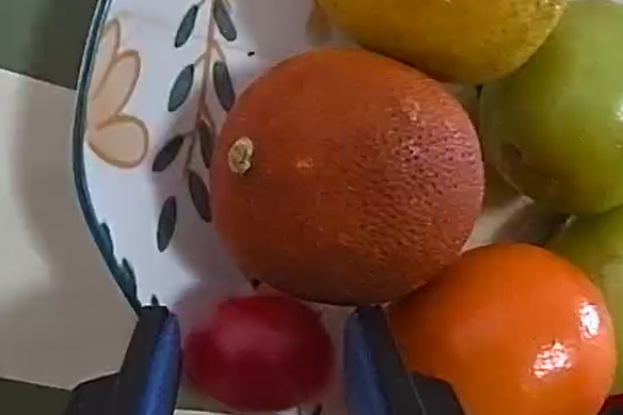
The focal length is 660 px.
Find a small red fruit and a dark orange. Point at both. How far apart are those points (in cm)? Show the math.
Small red fruit: pixel (257, 351), depth ≈ 13.4 cm
Dark orange: pixel (344, 160), depth ≈ 11.4 cm
Gap across the image ≈ 4.3 cm
Depth gap = 13.4 - 11.4 = 2.0 cm
Straight-line distance = sqrt(gap across the image^2 + depth gap^2) = sqrt(4.3^2 + 2.0^2) = 4.7 cm
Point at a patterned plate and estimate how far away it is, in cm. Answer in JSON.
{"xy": [144, 25], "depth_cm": 13.4}
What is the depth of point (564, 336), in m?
0.119
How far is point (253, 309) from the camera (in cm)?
13.8
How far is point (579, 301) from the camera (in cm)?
12.5
